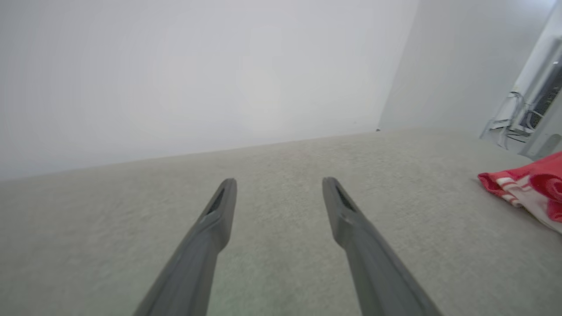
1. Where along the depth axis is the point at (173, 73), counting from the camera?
It's 377 mm away.
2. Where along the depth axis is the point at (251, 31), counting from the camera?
It's 404 mm away.
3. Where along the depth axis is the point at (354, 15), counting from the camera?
It's 488 mm away.
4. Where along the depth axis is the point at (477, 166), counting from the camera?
It's 324 mm away.
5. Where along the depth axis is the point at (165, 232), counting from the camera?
It's 183 mm away.
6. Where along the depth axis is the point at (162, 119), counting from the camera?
It's 402 mm away.
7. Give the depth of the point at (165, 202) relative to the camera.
Roughly 215 mm from the viewpoint.
